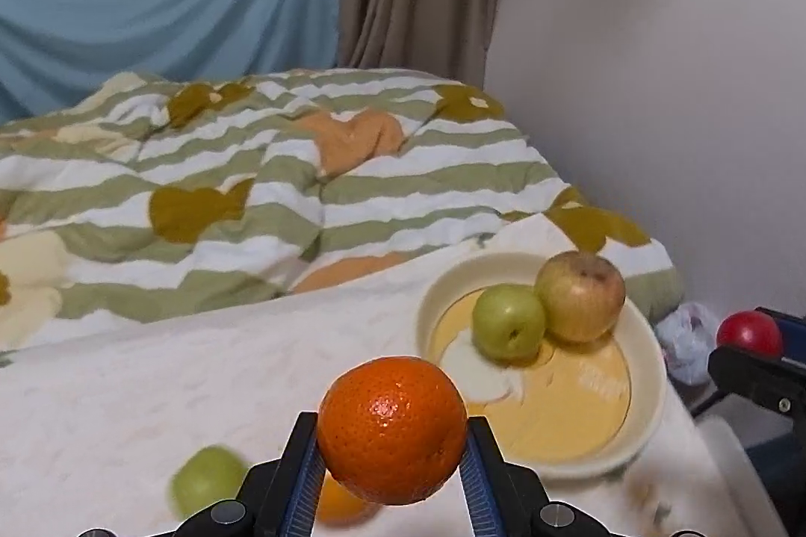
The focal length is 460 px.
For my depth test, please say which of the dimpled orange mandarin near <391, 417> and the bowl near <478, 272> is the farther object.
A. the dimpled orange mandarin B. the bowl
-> B. the bowl
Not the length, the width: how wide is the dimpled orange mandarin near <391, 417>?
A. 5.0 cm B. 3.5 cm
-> B. 3.5 cm
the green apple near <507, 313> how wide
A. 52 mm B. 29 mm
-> A. 52 mm
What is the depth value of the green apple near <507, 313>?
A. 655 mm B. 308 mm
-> B. 308 mm
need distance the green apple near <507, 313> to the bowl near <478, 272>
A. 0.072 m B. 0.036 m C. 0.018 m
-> A. 0.072 m
